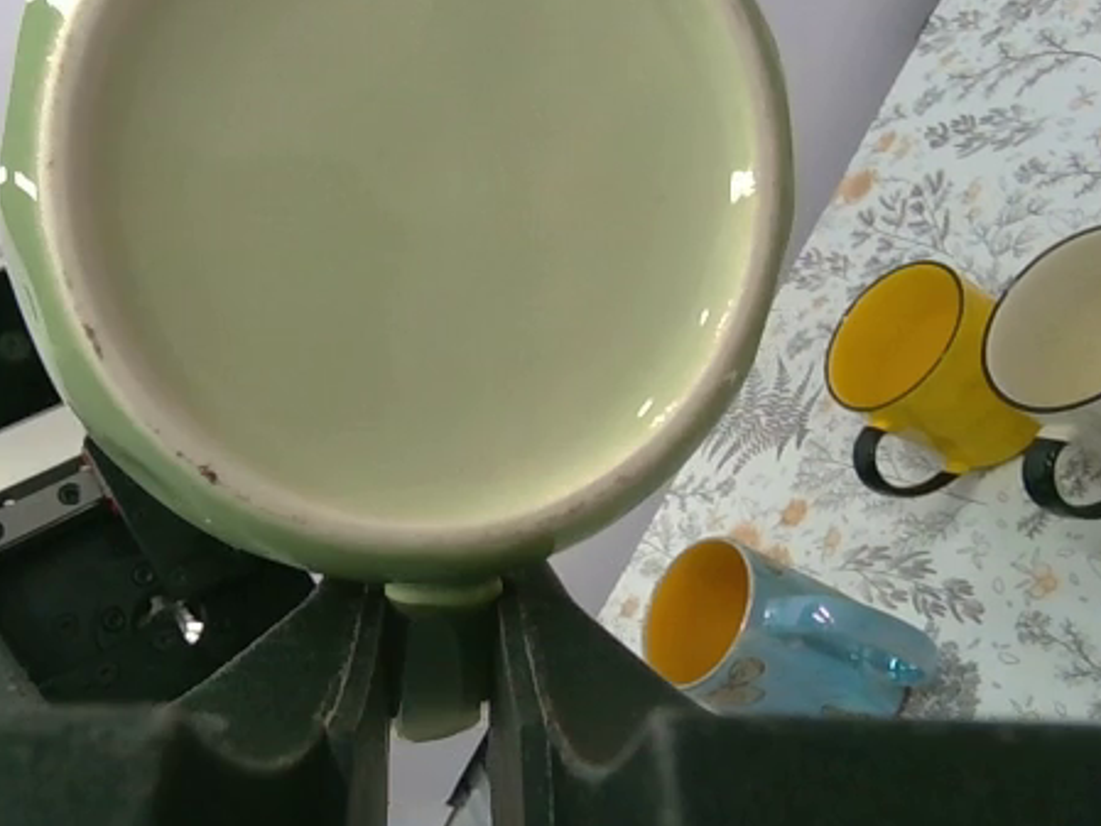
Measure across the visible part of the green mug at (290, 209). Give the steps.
Real size ≈ 7.7 cm
Opposite edges: (1, 209), (790, 209)
Size in pixels = 790 - 1 = 789 px
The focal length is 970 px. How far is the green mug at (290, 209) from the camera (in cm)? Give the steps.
Distance from the camera = focal length · real size / size in pixels = 970 · 7.7 / 789 = 9.5 cm
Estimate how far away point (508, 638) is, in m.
0.097
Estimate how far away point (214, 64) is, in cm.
8.7
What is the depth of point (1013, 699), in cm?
44.7
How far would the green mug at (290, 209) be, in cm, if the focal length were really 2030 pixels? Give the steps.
Distance from the camera = focal length · real size / size in pixels = 2030 · 7.7 / 789 = 19.8 cm
